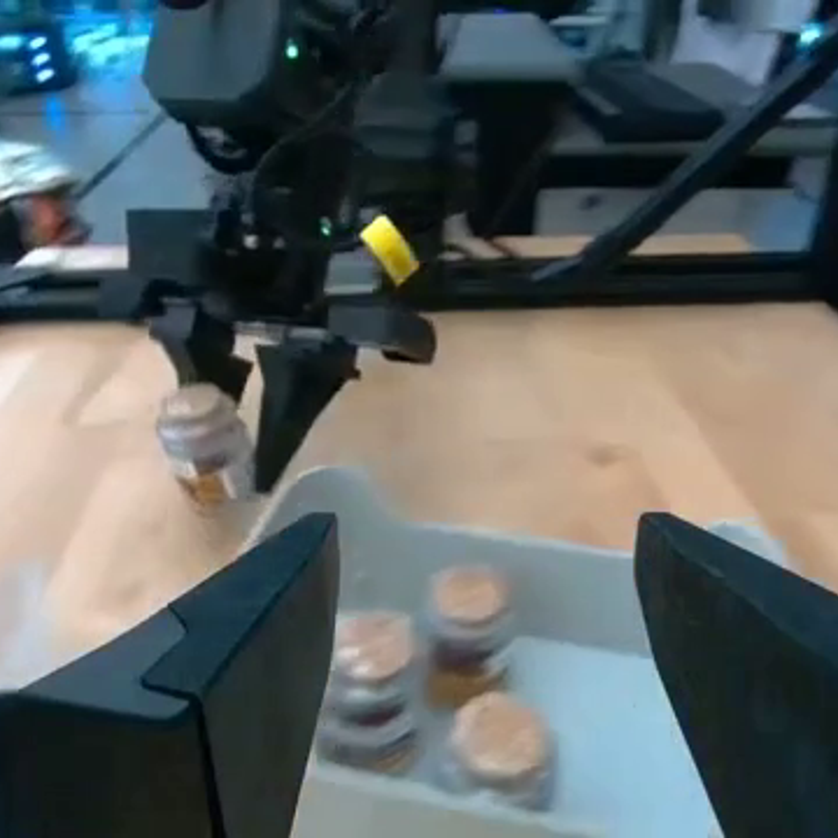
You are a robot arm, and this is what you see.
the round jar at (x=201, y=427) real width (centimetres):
4.0
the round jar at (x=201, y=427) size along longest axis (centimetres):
6.5
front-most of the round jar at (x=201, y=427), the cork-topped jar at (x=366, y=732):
cork-topped jar
